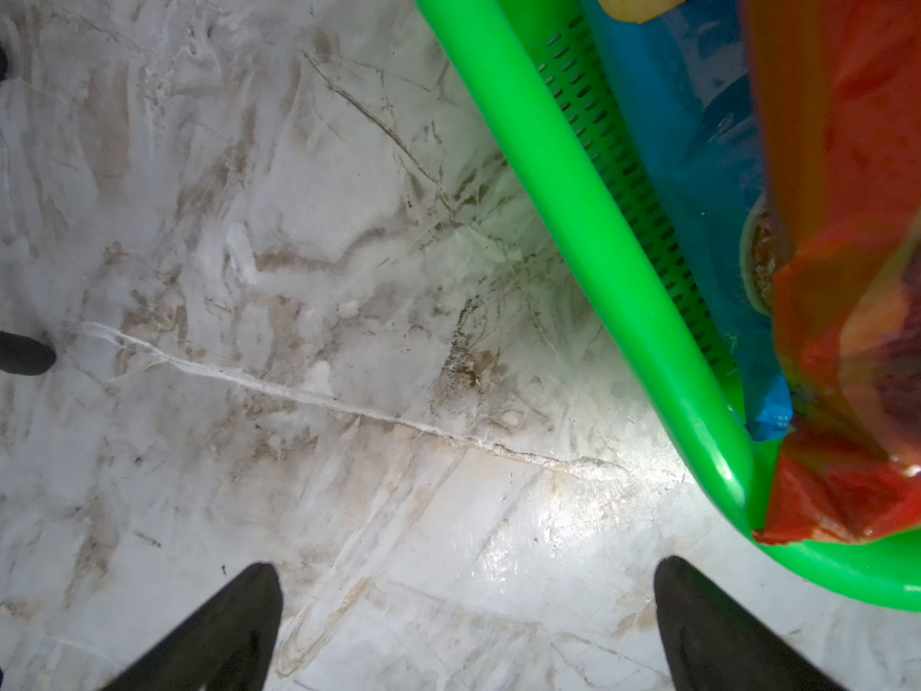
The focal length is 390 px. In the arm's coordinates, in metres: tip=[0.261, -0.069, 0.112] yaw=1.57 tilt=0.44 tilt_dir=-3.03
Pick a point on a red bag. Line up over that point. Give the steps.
Red bag: pixel (889, 87)
Going straight down, the gripper lands at: (478, 455)
Offset right in the picture: about 0.072 m
Offset up in the picture: about 0.092 m
Picture right, in the arm's axes = (cos(yaw), sin(yaw)) = (cos(1.57), sin(1.57)) = (0.001, 1.000)
Picture up, in the arm's axes = (-sin(yaw), cos(yaw)) = (-1.000, 0.001)
Move = offset right * picture right + offset up * picture up = 0.072 * (0.001, 1.000) + 0.092 * (-1.000, 0.001) = (-0.092, 0.072) m
Goal = tip + move = (0.261, -0.069) + (-0.092, 0.072) = (0.169, 0.003) m
Distance to move = sqrt((-0.092)^2 + 0.072^2) = 0.117 m
Lined up before the move (within 0.02 m)? 0.117 >= 0.02, so no
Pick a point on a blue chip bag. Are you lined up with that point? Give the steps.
Blue chip bag: pixel (674, 61)
Going straight down, the gripper lands at: (478, 455)
Offset right in the picture: about 0.062 m
Offset up in the picture: about 0.133 m
Picture right, in the arm's axes = (cos(yaw), sin(yaw)) = (cos(1.57), sin(1.57)) = (0.001, 1.000)
Picture up, in the arm's axes = (-sin(yaw), cos(yaw)) = (-1.000, 0.001)
Move = offset right * picture right + offset up * picture up = 0.062 * (0.001, 1.000) + 0.133 * (-1.000, 0.001) = (-0.133, 0.062) m
Goal = tip + move = (0.261, -0.069) + (-0.133, 0.062) = (0.128, -0.007) m
Distance to move = sqrt((-0.133)^2 + 0.062^2) = 0.147 m
Lined up (within 0.02 m)? 0.147 >= 0.02, so no
